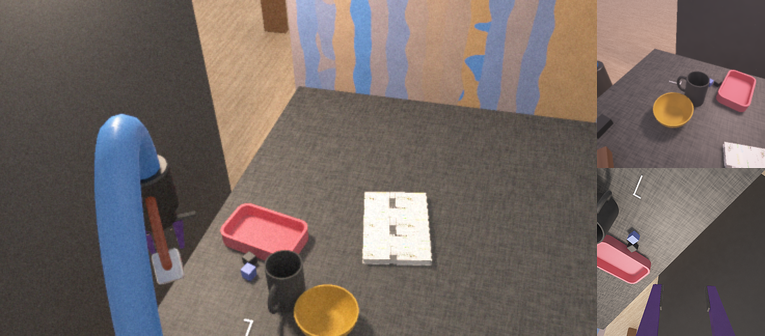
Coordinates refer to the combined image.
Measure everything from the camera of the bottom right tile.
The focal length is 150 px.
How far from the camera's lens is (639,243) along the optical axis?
441 mm

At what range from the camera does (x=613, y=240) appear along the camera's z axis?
420mm

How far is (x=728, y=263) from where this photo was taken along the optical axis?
740 millimetres

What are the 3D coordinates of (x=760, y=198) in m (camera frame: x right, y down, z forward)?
(0.391, -0.264, 0.772)

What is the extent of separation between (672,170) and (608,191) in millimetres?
138

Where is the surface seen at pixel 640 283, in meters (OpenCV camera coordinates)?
(-0.151, 0.118, 0.569)

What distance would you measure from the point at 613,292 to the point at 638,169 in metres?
0.485

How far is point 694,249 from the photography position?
42.54 inches

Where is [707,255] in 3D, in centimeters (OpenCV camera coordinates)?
(15.6, 2.2, 92.1)

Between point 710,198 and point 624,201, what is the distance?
0.662ft

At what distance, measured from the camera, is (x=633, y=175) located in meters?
0.320

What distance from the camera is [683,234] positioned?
424 millimetres

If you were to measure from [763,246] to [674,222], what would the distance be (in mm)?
422

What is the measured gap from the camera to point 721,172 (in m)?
0.320

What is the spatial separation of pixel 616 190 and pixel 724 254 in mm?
611

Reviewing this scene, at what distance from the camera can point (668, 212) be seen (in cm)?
37.9

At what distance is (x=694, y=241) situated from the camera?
113.5cm
